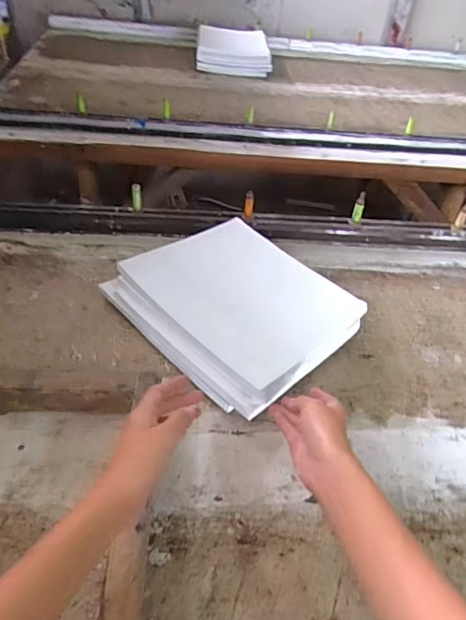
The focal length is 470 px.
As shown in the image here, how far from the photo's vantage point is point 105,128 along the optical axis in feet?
3.522

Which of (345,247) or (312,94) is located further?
(312,94)

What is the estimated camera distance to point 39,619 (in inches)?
10.84

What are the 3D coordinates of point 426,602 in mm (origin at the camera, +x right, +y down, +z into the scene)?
(119, 180, 290)

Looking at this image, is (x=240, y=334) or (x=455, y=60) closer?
(x=240, y=334)

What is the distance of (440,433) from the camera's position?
55.8 cm

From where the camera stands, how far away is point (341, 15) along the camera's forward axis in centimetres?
205.7

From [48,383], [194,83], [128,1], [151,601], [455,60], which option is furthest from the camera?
[128,1]

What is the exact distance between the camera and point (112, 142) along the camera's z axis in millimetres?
1073

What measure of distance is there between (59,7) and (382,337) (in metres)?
2.113

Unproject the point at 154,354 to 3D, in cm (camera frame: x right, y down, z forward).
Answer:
(-10.2, 5.8, 61.5)

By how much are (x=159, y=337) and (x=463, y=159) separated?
3.007ft

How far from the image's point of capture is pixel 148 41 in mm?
1708

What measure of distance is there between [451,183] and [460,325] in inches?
25.12

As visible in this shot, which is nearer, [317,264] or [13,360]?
[13,360]

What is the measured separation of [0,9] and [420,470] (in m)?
2.287

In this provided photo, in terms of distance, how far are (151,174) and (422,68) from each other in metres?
1.155

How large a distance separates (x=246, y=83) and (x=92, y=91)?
1.541 ft

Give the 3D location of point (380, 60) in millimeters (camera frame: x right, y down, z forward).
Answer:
(539, -912, 1728)

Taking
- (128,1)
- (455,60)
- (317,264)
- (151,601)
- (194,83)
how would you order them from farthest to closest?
(128,1) > (455,60) > (194,83) > (317,264) > (151,601)

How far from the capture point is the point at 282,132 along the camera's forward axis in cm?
110.7

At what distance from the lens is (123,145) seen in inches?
43.74

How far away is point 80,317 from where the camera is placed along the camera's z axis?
25.62 inches
